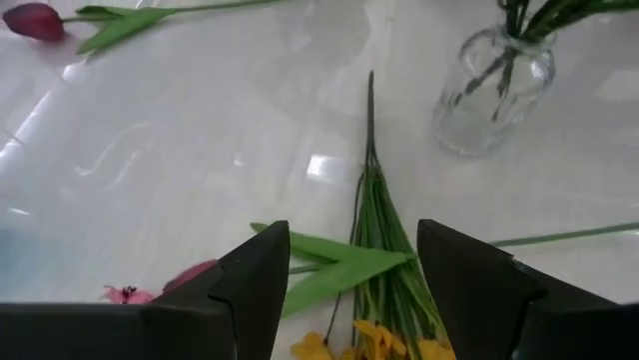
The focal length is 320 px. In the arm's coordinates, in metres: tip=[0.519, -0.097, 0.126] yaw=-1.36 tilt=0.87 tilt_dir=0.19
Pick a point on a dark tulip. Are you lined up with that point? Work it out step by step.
Dark tulip: at (32, 19)
Where the gripper would land if it went straight down: (334, 302)
Gap right in the image ≈ -0.293 m
Gap up in the image ≈ 0.259 m
Image right, in the arm's axes = (cos(yaw), sin(yaw)) = (cos(-1.36), sin(-1.36)) = (0.209, -0.978)
Image up, in the arm's axes = (-sin(yaw), cos(yaw)) = (0.978, 0.209)
Move = gap right × image right + gap up × image up = -0.293 × (0.209, -0.978) + 0.259 × (0.978, 0.209) = (0.192, 0.341) m
Target = tip + move = (0.519, -0.097) + (0.192, 0.341) = (0.711, 0.244) m
Length of the move = √(0.192² + 0.341²) = 0.391 m
Lined up (within 0.02 m)? 0.391 ≥ 0.02, so no
